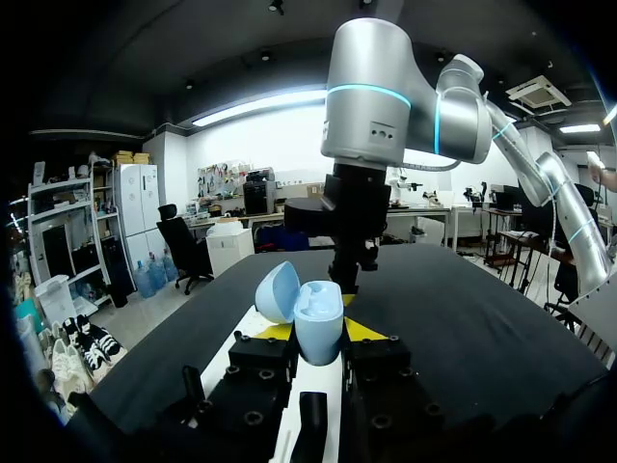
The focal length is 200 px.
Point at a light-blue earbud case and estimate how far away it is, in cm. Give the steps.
Position in the image: (318, 315)
Edge pixels: (271, 270), (338, 340)
Size in the image = sqrt((338 - 271)^2 + (340 - 270)^2) = 97 px
True size: about 5.2 cm
Distance = focal length * true size / size in the image = 200 * 5.2 / 97 = 10.7 cm
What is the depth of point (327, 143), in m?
0.192
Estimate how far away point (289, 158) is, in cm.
297.2
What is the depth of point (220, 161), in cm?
305.7
